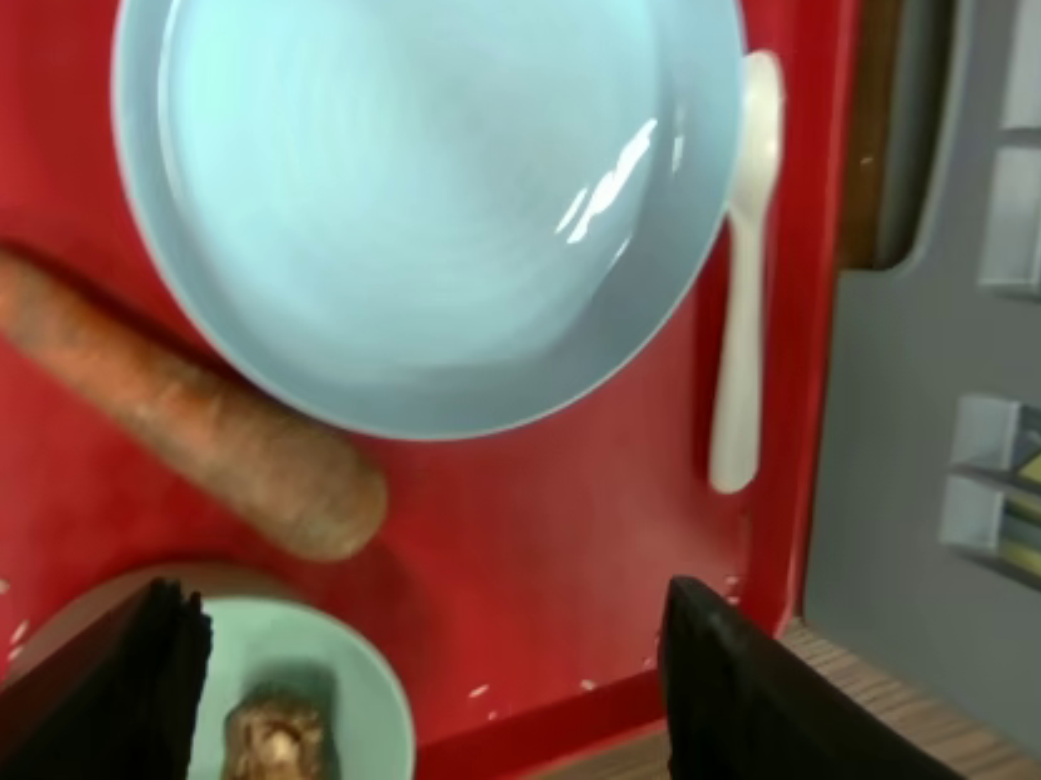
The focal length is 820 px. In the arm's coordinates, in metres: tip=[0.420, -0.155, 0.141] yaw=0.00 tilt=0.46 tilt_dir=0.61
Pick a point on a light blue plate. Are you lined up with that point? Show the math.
Light blue plate: pixel (427, 56)
Going straight down, the gripper lands at: (244, 370)
Offset right in the image ≈ 0.057 m
Offset up in the image ≈ 0.083 m
Image right, in the arm's axes = (cos(yaw), sin(yaw)) = (cos(0.00), sin(0.00)) = (1.000, 0.000)
Image up, in the arm's axes = (-sin(yaw), cos(yaw)) = (0.000, 1.000)
Move = offset right × image right + offset up × image up = 0.057 × (1.000, 0.000) + 0.083 × (0.000, 1.000) = (0.057, 0.083) m
Target = tip + move = (0.420, -0.155) + (0.057, 0.083) = (0.477, -0.072) m
Length of the move = √(0.057² + 0.083²) = 0.101 m
Lined up (within 0.02 m)? 0.101 ≥ 0.02, so no
